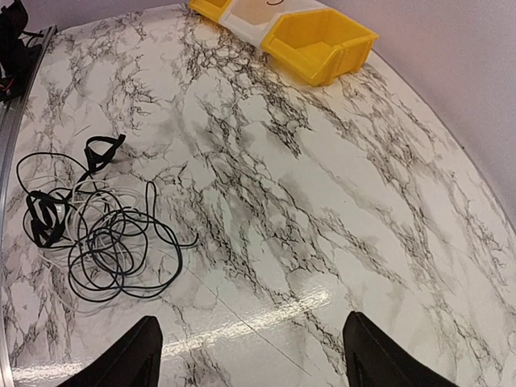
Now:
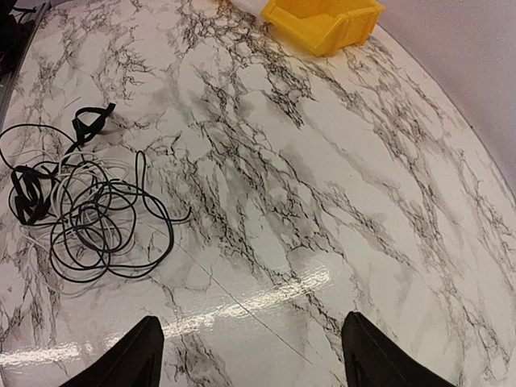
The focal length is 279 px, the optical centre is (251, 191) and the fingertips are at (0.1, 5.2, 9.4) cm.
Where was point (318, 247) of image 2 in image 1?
[315, 269]
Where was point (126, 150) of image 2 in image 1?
[135, 179]
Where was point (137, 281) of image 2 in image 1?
[148, 301]
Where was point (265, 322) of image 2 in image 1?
[267, 337]
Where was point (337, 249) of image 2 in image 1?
[332, 270]
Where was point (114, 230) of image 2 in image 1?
[126, 254]
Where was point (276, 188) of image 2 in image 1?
[275, 215]
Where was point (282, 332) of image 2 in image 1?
[282, 346]
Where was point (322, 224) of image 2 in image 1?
[319, 247]
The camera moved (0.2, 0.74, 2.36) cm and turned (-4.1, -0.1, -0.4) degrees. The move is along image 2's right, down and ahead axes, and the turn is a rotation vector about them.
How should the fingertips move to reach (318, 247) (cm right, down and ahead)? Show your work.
Same point in image 1: (315, 269)
Lens distortion: small
Without the rotation = (315, 269) rotated by (4.1, 0.1, 0.4) degrees = (314, 248)
Parallax in x = 314 - 318 = -4 px, too small to triangulate
Estimated depth ~ 24.6 cm
Right of the camera ~ 6.2 cm
Down from the camera ~ 5.1 cm
Offset = (right, down, depth) - fingertips = (6.2, 5.1, 24.6) - (0.1, 5.2, 9.4) = (6.1, -0.1, 15.2) cm
Would the fingertips close on that exact spot? no
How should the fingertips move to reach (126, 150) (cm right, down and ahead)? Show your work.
Same point in image 1: (135, 179)
Lens distortion: too large to triangulate
Estimated depth ~ 27.4 cm
Right of the camera ~ -13.3 cm
Down from the camera ~ -4.4 cm
Offset = (right, down, depth) - fingertips = (-13.3, -4.4, 27.4) - (0.1, 5.2, 9.4) = (-13.4, -9.6, 18.0) cm
Would the fingertips close on that exact spot? no
